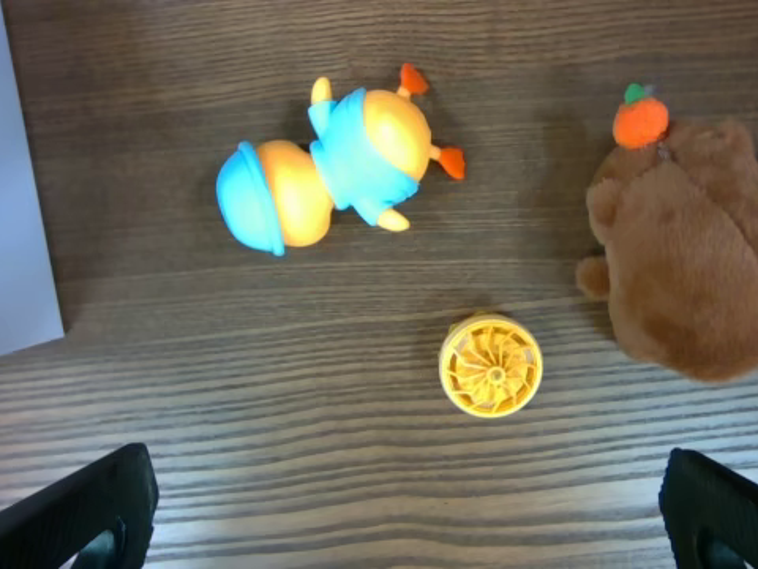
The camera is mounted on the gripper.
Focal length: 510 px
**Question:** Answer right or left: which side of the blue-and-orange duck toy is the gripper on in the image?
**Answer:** right

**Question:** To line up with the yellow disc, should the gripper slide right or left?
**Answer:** right

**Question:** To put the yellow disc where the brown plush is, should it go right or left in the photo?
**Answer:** right

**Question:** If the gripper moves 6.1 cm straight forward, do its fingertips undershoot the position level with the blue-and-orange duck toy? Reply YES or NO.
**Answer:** YES

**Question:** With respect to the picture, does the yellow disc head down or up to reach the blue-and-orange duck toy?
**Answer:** up

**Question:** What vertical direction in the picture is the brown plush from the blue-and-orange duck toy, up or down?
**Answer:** down

